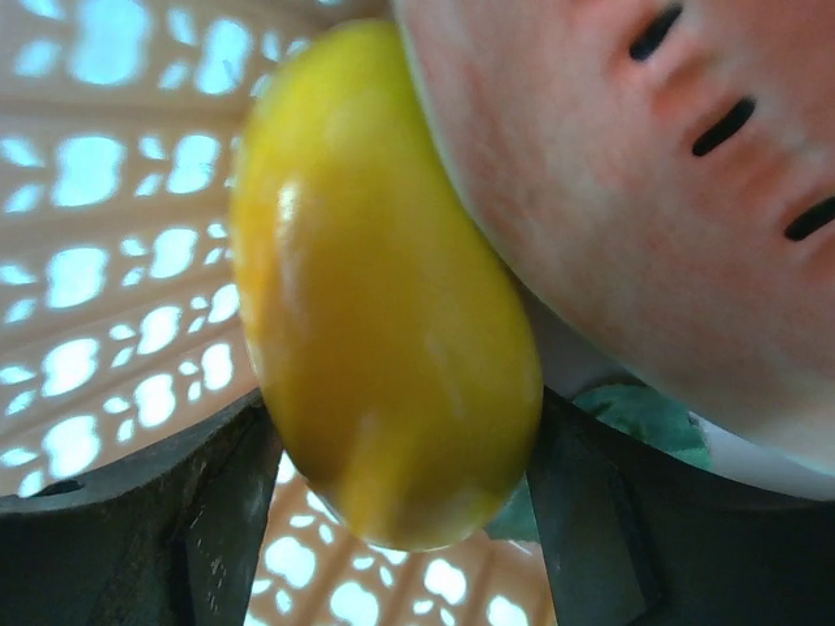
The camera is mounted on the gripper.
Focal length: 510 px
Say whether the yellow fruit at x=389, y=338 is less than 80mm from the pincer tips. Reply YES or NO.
YES
